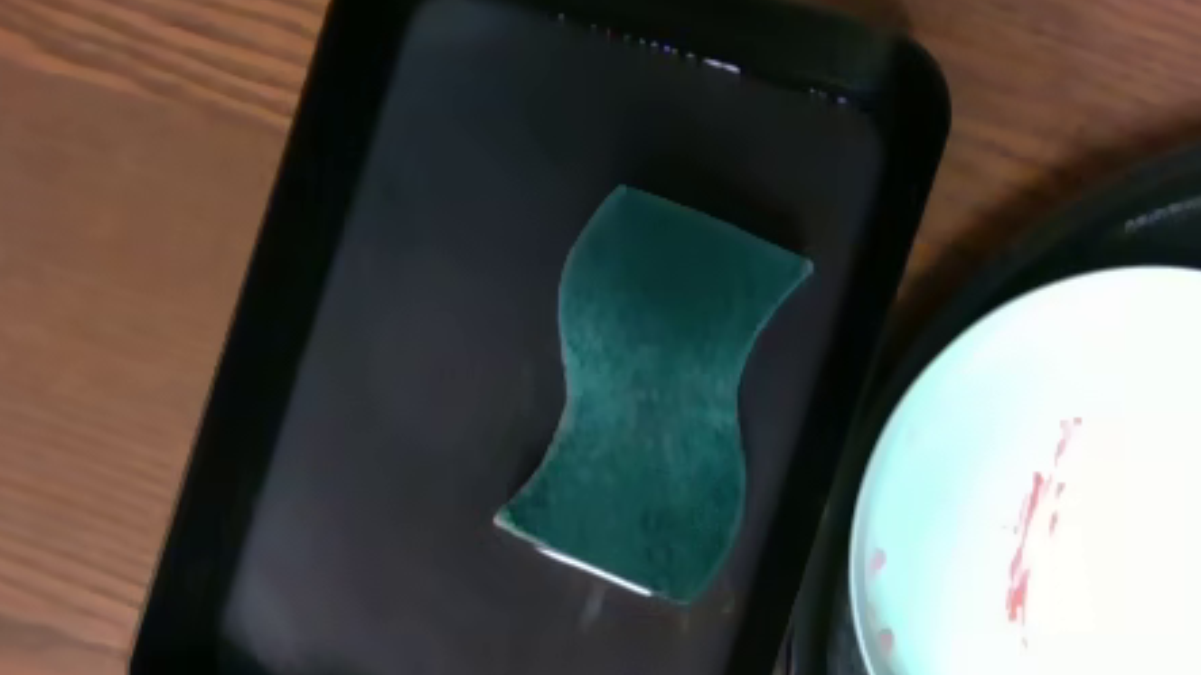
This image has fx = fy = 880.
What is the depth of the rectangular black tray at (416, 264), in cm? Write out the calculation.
Actual size ~ 19.0 cm
Edge pixels: (239, 301), (823, 486)
Apparent size = sqrt((823 - 239)**2 + (486 - 301)**2) = 613 px
Distance = focal length * actual size / apparent size = 880 * 19.0 / 613 = 27.3 cm
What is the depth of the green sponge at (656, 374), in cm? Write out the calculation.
Actual size ~ 11.5 cm
Edge pixels: (600, 575), (703, 213)
Apparent size = sqrt((703 - 600)**2 + (575 - 213)**2) = 376 px
Distance = focal length * actual size / apparent size = 880 * 11.5 / 376 = 26.9 cm
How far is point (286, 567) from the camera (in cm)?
30.4
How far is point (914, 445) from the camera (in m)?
0.285
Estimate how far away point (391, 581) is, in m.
0.302
